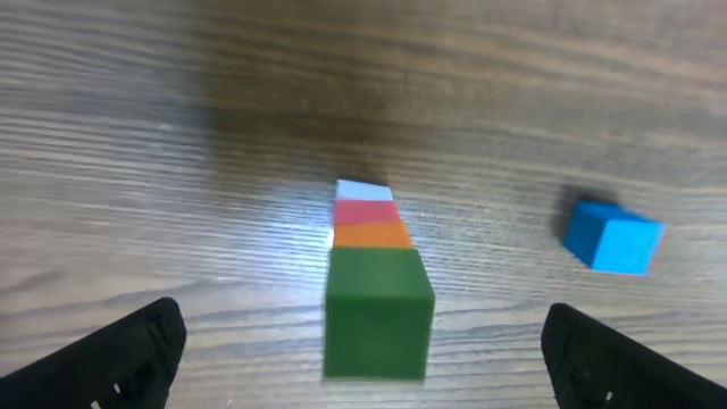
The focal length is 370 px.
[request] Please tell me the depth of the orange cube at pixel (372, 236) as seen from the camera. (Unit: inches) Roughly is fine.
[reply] Its depth is about 5in.
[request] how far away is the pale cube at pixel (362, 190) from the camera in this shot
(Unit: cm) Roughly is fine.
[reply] Estimated at 17cm.
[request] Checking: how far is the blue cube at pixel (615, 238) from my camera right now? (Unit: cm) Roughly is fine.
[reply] That's 17cm.
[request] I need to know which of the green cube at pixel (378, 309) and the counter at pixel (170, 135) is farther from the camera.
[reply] That would be the counter.
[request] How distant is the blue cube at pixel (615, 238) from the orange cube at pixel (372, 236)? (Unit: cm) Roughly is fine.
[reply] Best guess: 12cm.
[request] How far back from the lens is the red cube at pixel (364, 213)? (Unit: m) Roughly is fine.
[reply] Estimated at 0.14m.
